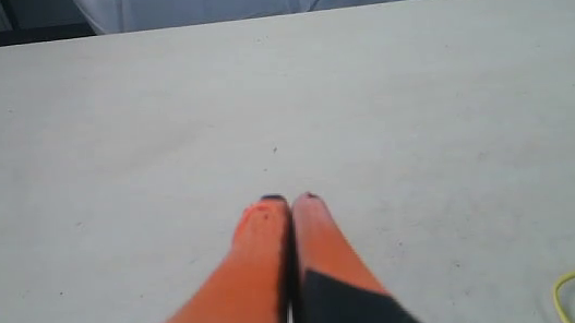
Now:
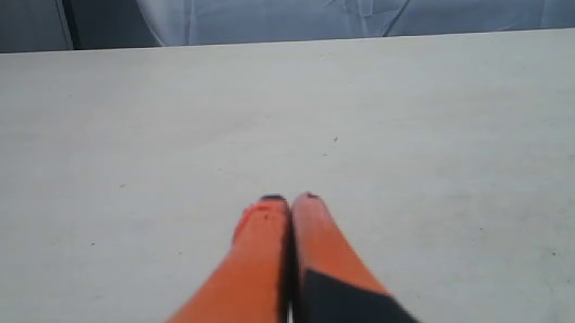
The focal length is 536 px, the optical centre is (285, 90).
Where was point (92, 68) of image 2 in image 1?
[27, 71]
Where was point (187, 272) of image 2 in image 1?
[150, 315]
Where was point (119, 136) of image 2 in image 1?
[68, 162]
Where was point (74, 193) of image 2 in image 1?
[35, 236]
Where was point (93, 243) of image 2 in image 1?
[61, 292]
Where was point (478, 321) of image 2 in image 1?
out of view
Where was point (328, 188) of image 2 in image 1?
hidden
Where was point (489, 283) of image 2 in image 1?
[405, 300]
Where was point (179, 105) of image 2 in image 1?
[123, 116]
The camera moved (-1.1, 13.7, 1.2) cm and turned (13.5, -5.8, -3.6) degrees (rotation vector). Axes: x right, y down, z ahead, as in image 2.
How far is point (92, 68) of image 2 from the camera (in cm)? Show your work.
Match in image 1: (27, 71)
Lens distortion: small
With the camera's turn undone = (27, 71) rotated by (-13.5, 5.8, 3.6) degrees = (85, 183)
Shift in y = 183 − 68 = 115 px
Pixels from centre = 183 − 90 = 93 px
Depth = (focal length × move down − pixels from centre × move ahead) / shift = (536 × 13.7 − 93 × 1.2) / 115 = (7343.2 − 111.6) / 115 = 7231.6 / 115 = 62.9 cm
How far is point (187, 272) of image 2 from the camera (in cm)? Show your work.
Match in image 1: (150, 315)
Lens distortion: small
With the camera's turn undone = (150, 315) rotated by (-13.5, 5.8, 3.6) degrees = (173, 467)
Shift in y = 467 − 272 = 195 px
Pixels from centre = 467 − 90 = 377 px
Depth = (focal length × move down − pixels from centre × move ahead) / shift = (536 × 13.7 − 377 × 1.2) / 195 = (7343.2 − 452.4) / 195 = 6890.8 / 195 = 35.3 cm
